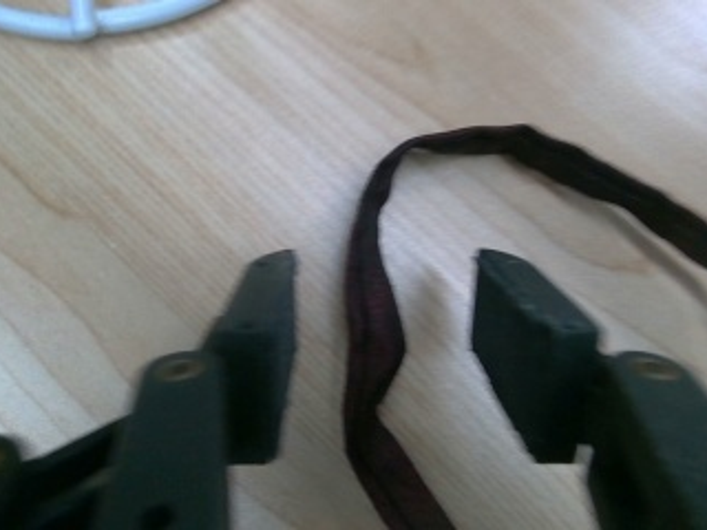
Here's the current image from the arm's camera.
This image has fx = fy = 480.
Q1. Please report the distance between the lens and pixel [71, 217]. Give it in cm. No need to be exact.
A1. 12 cm

Q2. Tell me the distance from the camera to pixel [540, 334]. Give it in cm. No need to be exact.
A2. 7 cm

Q3. does the camera sit more than 20 cm from pixel [389, 294]
A3. No

Q4. how about pixel [694, 193], is it farther than 30 cm from the camera
A4. No

